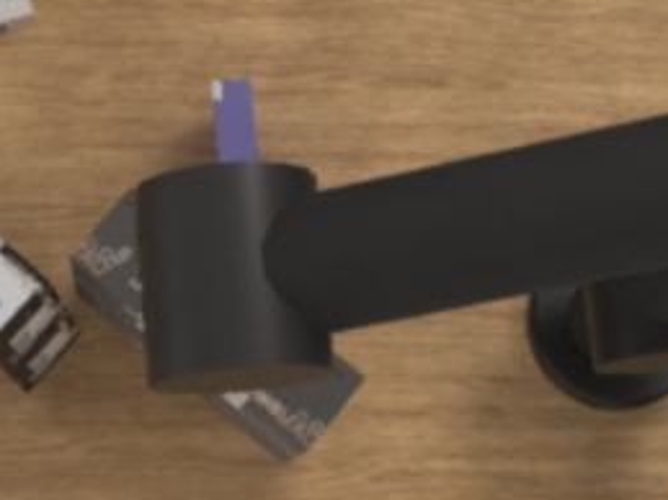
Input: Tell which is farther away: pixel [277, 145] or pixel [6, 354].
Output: pixel [277, 145]
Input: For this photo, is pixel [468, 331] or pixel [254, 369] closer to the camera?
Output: pixel [254, 369]
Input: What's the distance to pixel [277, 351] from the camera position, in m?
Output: 1.02 m
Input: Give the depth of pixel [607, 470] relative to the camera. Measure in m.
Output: 1.45 m
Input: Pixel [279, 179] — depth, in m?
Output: 1.05 m
